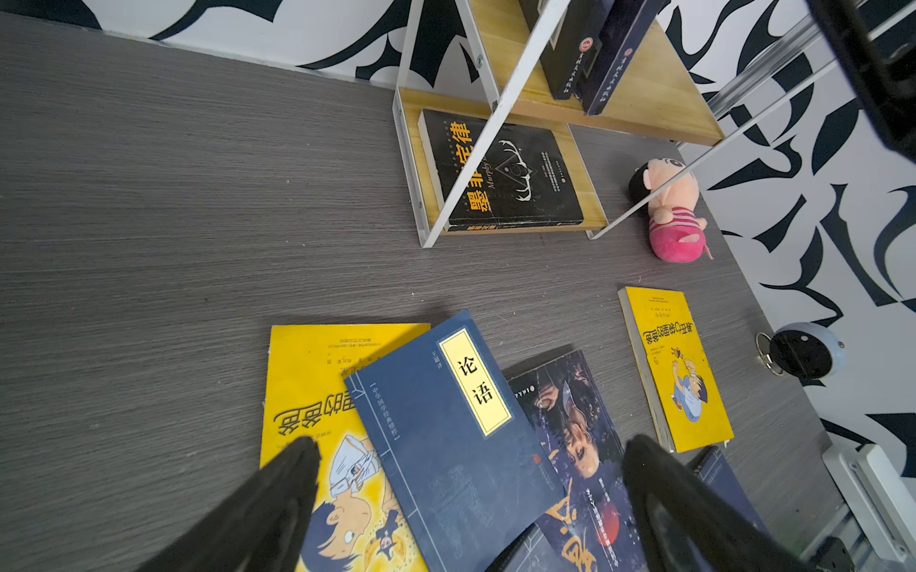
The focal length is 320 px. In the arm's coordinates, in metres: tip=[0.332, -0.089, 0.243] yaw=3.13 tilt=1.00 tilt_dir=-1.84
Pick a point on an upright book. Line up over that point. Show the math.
Upright book: pixel (564, 49)
Where the gripper would land: (370, 456)
Error right in the image ≈ 0.066 m
Error up in the image ≈ 0.221 m
Image right, in the arm's axes = (cos(yaw), sin(yaw)) = (cos(3.13), sin(3.13)) = (-1.000, 0.012)
Image up, in the arm's axes = (-sin(yaw), cos(yaw)) = (-0.012, -1.000)
Move = error right × image right + error up × image up = 0.066 × (-1.000, 0.012) + 0.221 × (-0.012, -1.000) = (-0.069, -0.220) m
Goal = tip + move = (0.332, -0.089) + (-0.069, -0.220) = (0.263, -0.309) m
Length of the move = √((-0.069)² + (-0.220)²) = 0.231 m
Lined up already (within 0.02 m)? 0.231 ≥ 0.02, so no
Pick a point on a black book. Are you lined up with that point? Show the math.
Black book: pixel (511, 173)
Where the gripper would land: (370, 456)
Error right in the image ≈ 0.131 m
Error up in the image ≈ 0.304 m
Image right, in the arm's axes = (cos(yaw), sin(yaw)) = (cos(3.13), sin(3.13)) = (-1.000, 0.012)
Image up, in the arm's axes = (-sin(yaw), cos(yaw)) = (-0.012, -1.000)
Move = error right × image right + error up × image up = 0.131 × (-1.000, 0.012) + 0.304 × (-0.012, -1.000) = (-0.135, -0.302) m
Goal = tip + move = (0.332, -0.089) + (-0.135, -0.302) = (0.197, -0.391) m
Length of the move = √((-0.135)² + (-0.302)²) = 0.331 m
Lined up (within 0.02 m)? 0.331 ≥ 0.02, so no
